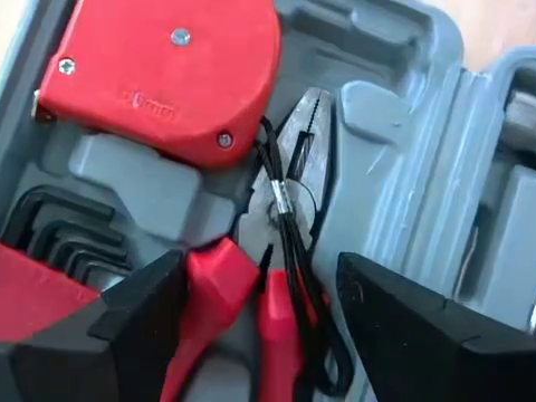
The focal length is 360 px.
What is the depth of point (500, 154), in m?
0.111
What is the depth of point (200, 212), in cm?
9.7
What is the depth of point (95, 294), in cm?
9.4
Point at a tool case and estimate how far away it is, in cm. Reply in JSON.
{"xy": [441, 200], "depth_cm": 9.8}
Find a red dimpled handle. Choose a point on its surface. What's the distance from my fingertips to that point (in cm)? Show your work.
Where the fingertips would meet: pixel (265, 268), depth ≈ 11.0 cm
Red dimpled handle: pixel (281, 356), depth ≈ 9.6 cm
Forward = object depth − fingertip depth = 9.6 − 11.0 = -1.4 cm
Right of the fingertips ≈ 0.3 cm
Down from the fingertips ≈ 2.1 cm
Total distance = √(forward² + right² + down²) = √((-1.4)² + 0.3² + 2.1²) = 2.5 cm
